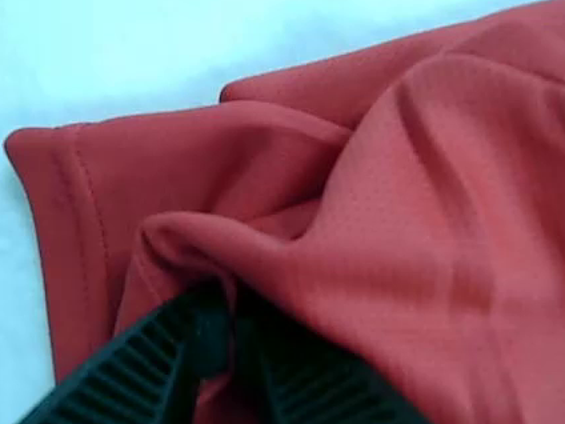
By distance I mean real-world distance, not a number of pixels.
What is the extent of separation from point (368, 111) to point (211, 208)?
0.041m

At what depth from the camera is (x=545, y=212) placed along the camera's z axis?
0.132 metres

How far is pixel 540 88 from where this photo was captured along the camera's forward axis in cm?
12.7

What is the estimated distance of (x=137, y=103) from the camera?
14.1 centimetres

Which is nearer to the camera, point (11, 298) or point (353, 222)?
point (353, 222)

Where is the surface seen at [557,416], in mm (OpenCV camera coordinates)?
(57, 42, 127)

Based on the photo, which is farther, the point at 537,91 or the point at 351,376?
the point at 537,91

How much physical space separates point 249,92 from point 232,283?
0.139 feet

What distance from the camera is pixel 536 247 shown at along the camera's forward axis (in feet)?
0.435

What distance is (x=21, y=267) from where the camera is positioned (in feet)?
0.483

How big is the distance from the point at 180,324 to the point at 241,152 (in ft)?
0.131

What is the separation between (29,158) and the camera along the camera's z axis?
0.440 feet

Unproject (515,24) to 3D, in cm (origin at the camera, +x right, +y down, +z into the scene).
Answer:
(4.9, -3.9, 12.9)

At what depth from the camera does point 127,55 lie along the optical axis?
0.140m

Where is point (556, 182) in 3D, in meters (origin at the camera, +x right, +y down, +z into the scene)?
(0.058, -0.006, 0.131)

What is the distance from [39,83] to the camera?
0.142 m

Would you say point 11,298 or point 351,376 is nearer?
point 351,376

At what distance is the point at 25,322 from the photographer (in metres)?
0.149

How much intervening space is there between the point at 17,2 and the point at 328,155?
0.267ft

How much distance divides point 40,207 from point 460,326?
9.6 centimetres
